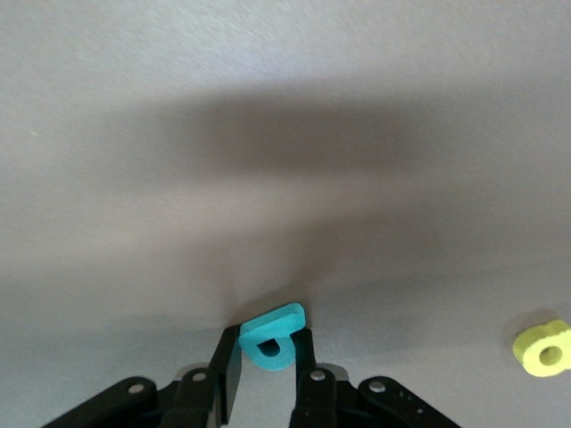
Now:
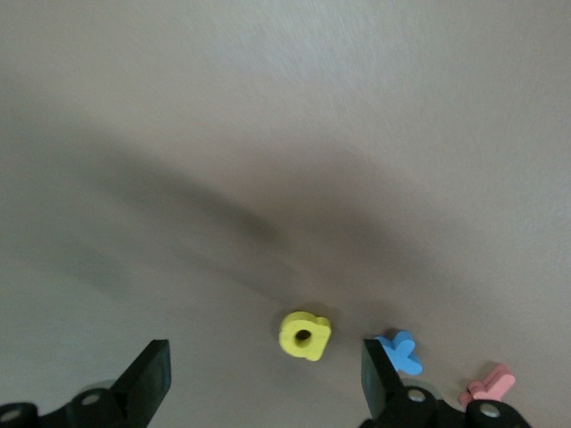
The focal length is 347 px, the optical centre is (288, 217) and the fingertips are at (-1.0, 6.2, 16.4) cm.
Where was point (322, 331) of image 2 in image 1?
[566, 337]
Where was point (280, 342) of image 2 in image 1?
[530, 371]
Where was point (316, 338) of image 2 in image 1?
[563, 348]
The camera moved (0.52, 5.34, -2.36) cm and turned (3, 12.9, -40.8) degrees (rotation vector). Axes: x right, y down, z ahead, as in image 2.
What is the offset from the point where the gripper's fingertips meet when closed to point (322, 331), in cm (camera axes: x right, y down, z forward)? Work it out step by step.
Match in image 1: (566, 337)
Lens distortion: small
With the camera's turn undone = (566, 337) rotated by (-3, -12.9, 40.8) degrees = (334, 460)
Shift in y = 460 − 331 = 129 px
Pixels from centre = 460 − 217 = 243 px
Depth = (focal length × move down − pixels from centre × move ahead) ÷ shift = (347 × 5.34 − 243 × (-2.36)) ÷ 129 = (1852.98 − (-573.48)) ÷ 129 = 2426.46 ÷ 129 = 18.8 cm
Right of the camera = (x − centre x) × depth ÷ focal length = (322 − 288) × 18.8 ÷ 347 = 1.8 cm
Down from the camera = (y − centre y) × depth ÷ focal length = (331 − 217) × 18.8 ÷ 347 = 6.2 cm
From the fingertips = (right, down, depth) − fingertips = (1.8, 6.2, 18.8) − (-1.0, 6.2, 16.4) = (2.8, 0.0, 2.4) cm
Would the fingertips close on that exact spot? no
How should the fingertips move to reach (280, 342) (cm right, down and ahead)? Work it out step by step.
Match in image 1: (530, 371)
Lens distortion: small
With the camera's turn undone = (530, 371) rotated by (-3, -12.9, 40.8) degrees = (289, 469)
Shift in y = 469 − 342 = 127 px
Pixels from centre = 469 − 217 = 252 px
Depth = (focal length × move down − pixels from centre × move ahead) ÷ shift = (347 × 5.34 − 252 × (-2.36)) ÷ 127 = (1852.98 − (-594.72)) ÷ 127 = 2447.7 ÷ 127 = 19.3 cm
Right of the camera = (x − centre x) × depth ÷ focal length = (280 − 288) × 19.3 ÷ 347 = -0.4 cm
Down from the camera = (y − centre y) × depth ÷ focal length = (342 − 217) × 19.3 ÷ 347 = 7.0 cm
From the fingertips = (right, down, depth) − fingertips = (-0.4, 7.0, 19.3) − (-1.0, 6.2, 16.4) = (0.6, 0.8, 2.9) cm
Would the fingertips close on that exact spot? no
